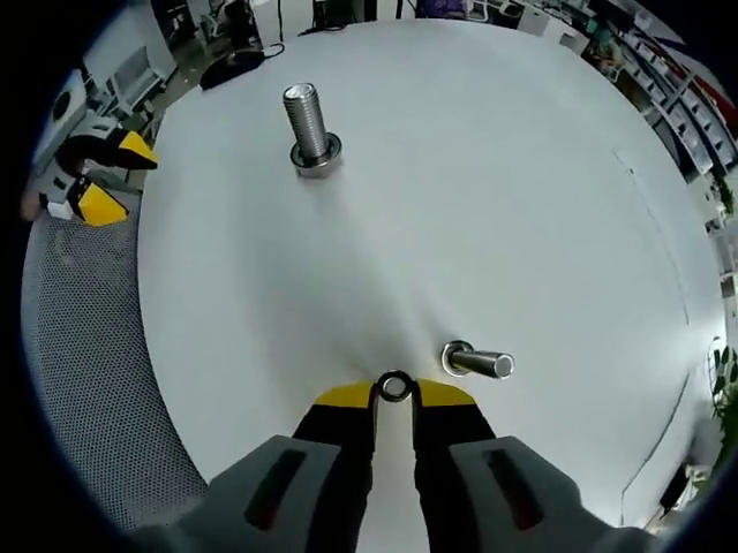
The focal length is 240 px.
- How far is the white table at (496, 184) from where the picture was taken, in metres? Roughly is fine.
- Roughly 0.16 metres.
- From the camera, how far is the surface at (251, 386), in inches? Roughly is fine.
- Close to 5 inches.
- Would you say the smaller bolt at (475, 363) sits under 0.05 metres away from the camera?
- no
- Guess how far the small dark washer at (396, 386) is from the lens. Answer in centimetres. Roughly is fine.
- I'd estimate 12 centimetres.
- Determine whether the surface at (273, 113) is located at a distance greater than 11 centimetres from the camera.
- yes
